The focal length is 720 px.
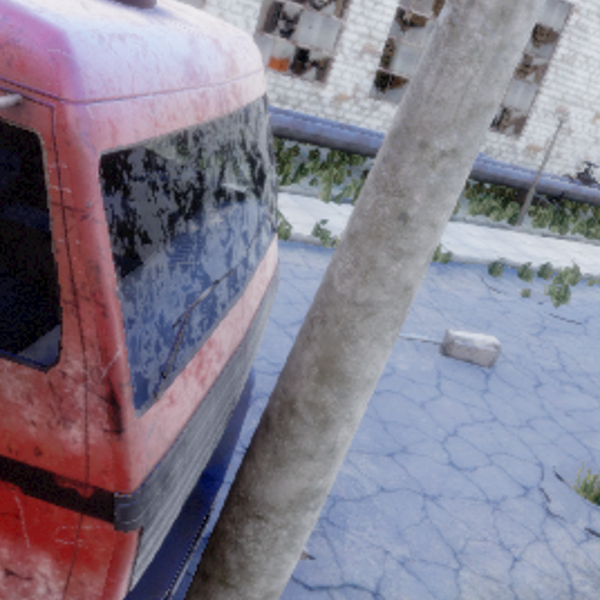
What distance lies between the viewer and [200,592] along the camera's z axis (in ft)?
13.3

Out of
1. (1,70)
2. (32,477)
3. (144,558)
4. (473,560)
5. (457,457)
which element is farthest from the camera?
(457,457)

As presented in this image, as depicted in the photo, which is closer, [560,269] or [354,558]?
[354,558]

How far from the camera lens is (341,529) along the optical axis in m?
6.32

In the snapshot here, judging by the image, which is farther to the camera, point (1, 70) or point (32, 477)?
point (32, 477)

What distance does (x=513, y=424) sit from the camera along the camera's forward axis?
9091 mm

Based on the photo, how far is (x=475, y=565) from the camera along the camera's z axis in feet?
21.0

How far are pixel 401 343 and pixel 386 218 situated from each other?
23.9 feet

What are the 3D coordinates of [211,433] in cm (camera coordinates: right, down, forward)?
(-41, 63, 348)

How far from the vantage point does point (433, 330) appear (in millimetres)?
11234

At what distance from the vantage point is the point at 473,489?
24.5 feet

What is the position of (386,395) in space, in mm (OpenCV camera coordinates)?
(1084, 1158, 8811)

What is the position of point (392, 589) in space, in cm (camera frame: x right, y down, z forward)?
(77, 232, 582)

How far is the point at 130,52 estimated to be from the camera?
254 cm

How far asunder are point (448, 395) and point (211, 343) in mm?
6534

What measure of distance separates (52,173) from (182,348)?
1.06 m

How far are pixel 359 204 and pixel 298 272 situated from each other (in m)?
8.46

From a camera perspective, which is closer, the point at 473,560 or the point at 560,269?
the point at 473,560

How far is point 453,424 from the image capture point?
863 cm

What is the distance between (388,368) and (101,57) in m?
7.61

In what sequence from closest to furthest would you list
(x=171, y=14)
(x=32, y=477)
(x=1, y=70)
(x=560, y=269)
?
(x=1, y=70)
(x=32, y=477)
(x=171, y=14)
(x=560, y=269)

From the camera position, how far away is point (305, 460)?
3.65m

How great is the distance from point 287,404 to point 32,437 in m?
1.41
